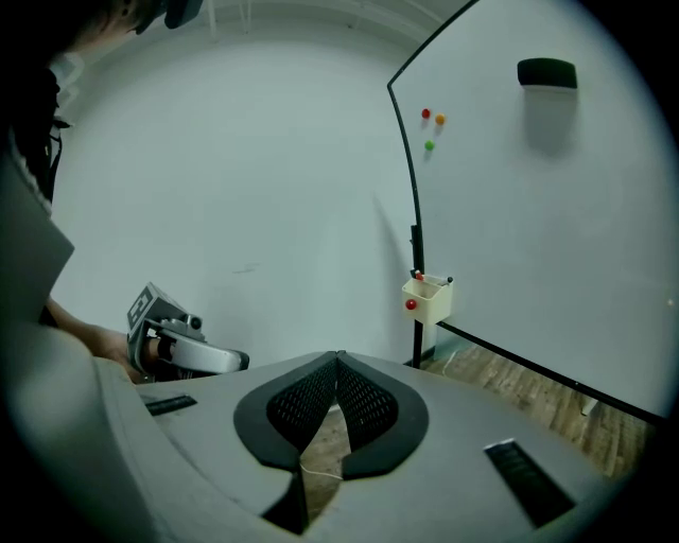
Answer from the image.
Q1. Tell me the distance from the viewpoint to pixel (379, 178).
A1. 87.2 cm or so.

Q2. 40 cm: is pixel (216, 304) farther than that from the camera? Reply YES or NO.
A2. YES

Q3. Pixel (369, 177) or pixel (282, 188), which one's closer?
A3. Pixel (282, 188) is nearer.

